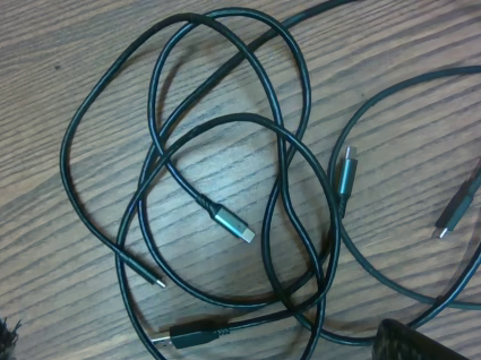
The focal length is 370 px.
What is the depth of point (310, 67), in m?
0.237
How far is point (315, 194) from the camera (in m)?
0.233
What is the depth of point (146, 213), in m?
0.245
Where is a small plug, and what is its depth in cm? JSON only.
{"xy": [457, 205], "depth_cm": 21.7}
